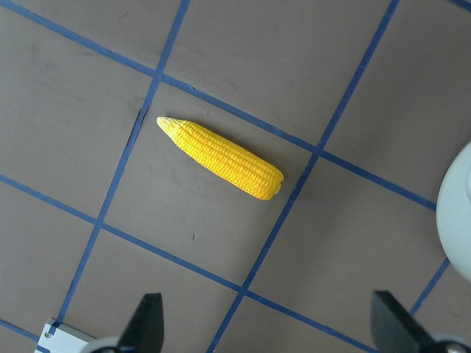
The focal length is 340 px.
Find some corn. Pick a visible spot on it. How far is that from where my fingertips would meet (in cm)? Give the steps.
Where the fingertips would meet: pixel (263, 299), depth ≈ 16.0 cm
Corn: pixel (229, 161), depth ≈ 43.2 cm
Ahead = object depth - fingertip depth = 43.2 - 16.0 = 27.2 cm
Right of the fingertips ≈ -2.3 cm
Down from the fingertips ≈ -7.7 cm
Straight-line distance = sqrt(ahead^2 + right^2 + down^2) = sqrt(27.2^2 + (-2.3)^2 + (-7.7)^2) = 28.4 cm
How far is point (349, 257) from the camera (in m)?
0.50
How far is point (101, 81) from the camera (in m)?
0.47
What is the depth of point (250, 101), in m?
0.46
